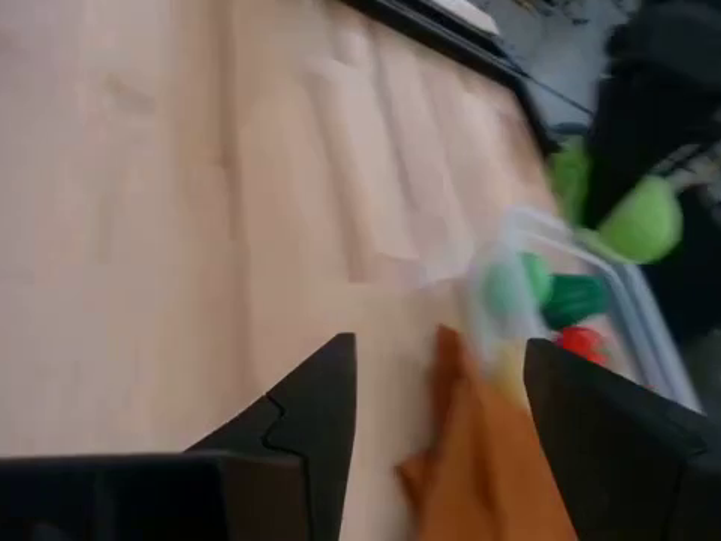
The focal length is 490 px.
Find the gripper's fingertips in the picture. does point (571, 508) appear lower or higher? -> Lower.
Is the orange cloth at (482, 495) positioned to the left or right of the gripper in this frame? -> Right.
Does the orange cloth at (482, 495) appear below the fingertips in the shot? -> Yes.
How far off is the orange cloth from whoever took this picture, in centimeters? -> 24.6 cm.
